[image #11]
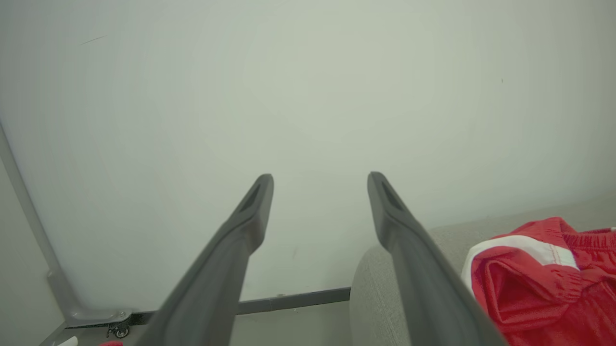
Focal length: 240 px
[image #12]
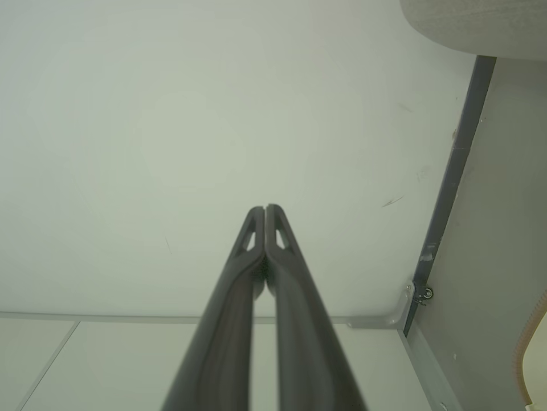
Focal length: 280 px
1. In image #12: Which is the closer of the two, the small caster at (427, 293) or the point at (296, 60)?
The point at (296, 60)
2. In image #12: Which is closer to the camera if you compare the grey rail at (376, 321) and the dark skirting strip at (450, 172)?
The dark skirting strip
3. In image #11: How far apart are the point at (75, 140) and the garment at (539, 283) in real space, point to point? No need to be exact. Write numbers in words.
Ninety-nine centimetres
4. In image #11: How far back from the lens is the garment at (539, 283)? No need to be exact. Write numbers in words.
Nineteen centimetres
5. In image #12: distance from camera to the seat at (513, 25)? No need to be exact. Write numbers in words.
Thirty-two centimetres
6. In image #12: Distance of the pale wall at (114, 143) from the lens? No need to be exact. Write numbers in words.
Seventy-five centimetres
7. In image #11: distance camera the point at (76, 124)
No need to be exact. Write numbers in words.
Sixty-four centimetres
